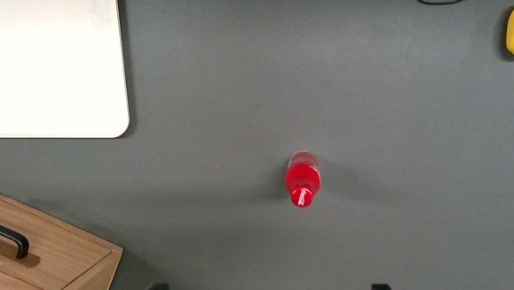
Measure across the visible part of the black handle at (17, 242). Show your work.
Physical size ≈ 5.0 cm
Opposite edges: (7, 228), (26, 254)
Size in the image = √((26 − 7)² + (254 − 228)²) = 32 px
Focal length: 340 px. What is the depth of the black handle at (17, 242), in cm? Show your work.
Distance = focal length × physical size / size in the image = 340 × 5.0 / 32 = 53.1 cm
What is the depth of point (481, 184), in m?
0.601
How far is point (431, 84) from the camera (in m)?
0.567
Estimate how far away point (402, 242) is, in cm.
63.0
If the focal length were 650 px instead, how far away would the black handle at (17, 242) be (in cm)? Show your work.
Distance = focal length × physical size / size in the image = 650 × 5.0 / 32 = 101.6 cm
